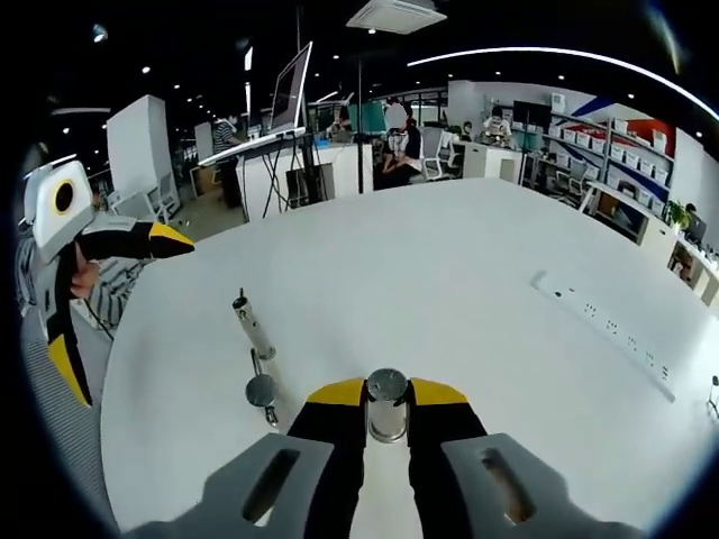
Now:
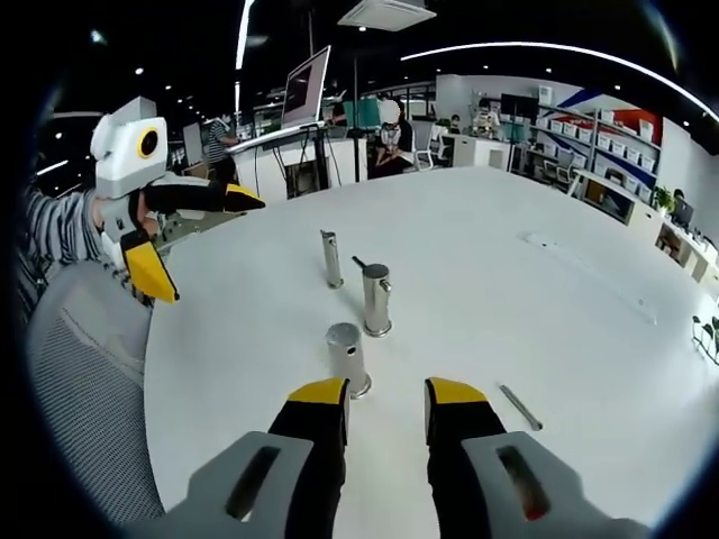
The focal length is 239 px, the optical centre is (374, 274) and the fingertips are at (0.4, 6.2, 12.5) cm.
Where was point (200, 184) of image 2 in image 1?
[124, 229]
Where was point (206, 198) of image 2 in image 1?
[132, 244]
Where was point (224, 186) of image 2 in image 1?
[147, 230]
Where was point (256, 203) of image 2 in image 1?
[186, 247]
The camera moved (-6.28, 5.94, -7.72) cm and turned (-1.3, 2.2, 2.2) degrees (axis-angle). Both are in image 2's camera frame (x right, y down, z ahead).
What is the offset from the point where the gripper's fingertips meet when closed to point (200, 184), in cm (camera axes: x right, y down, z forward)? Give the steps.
In image 1: (124, 229)
Lens distortion: too large to triangulate
Depth ≈ 18.2 cm
Right of the camera ≈ -17.7 cm
Down from the camera ≈ -9.2 cm
Offset = (right, down, depth) - fingertips = (-17.7, -9.2, 18.2) - (0.4, 6.2, 12.5) = (-18.1, -15.4, 5.7) cm
Between the fingers? no
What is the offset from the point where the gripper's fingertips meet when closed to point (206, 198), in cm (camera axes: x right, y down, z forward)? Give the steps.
In image 1: (132, 244)
Lens distortion: too large to triangulate
Depth ≈ 18.8 cm
Right of the camera ≈ -17.0 cm
Down from the camera ≈ -7.8 cm
Offset = (right, down, depth) - fingertips = (-17.0, -7.8, 18.8) - (0.4, 6.2, 12.5) = (-17.4, -14.0, 6.3) cm
Between the fingers? no
